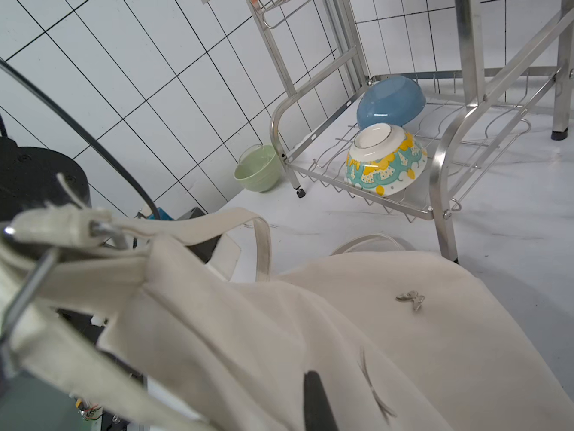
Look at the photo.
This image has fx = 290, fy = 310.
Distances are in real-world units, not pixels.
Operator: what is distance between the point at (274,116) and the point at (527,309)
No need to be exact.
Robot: Approx. 0.42 meters.
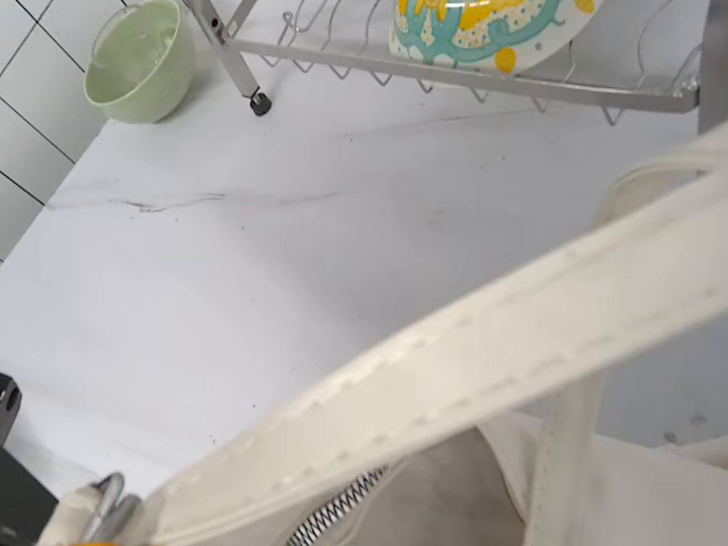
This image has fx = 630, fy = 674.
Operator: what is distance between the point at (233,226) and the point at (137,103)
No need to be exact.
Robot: Approx. 0.15 meters.
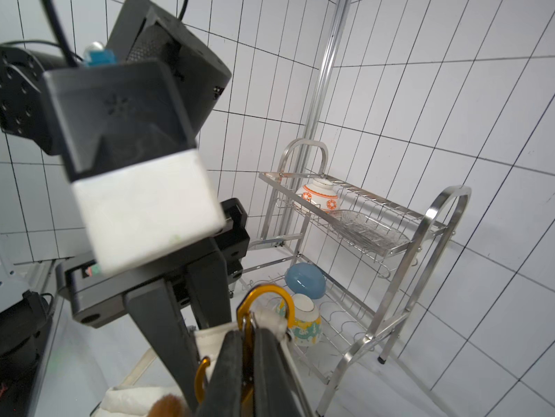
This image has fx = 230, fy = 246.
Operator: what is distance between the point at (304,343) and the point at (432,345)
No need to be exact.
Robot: Approx. 0.30 meters.
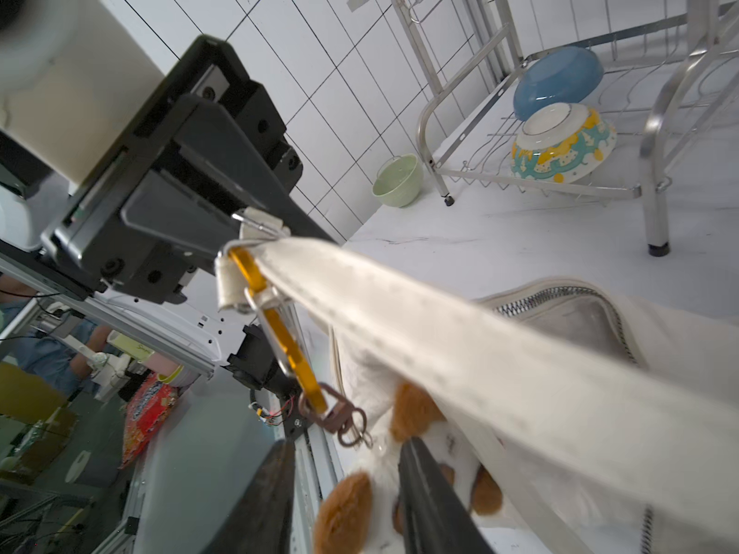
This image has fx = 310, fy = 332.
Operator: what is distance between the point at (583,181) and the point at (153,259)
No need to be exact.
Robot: Approx. 0.50 meters.
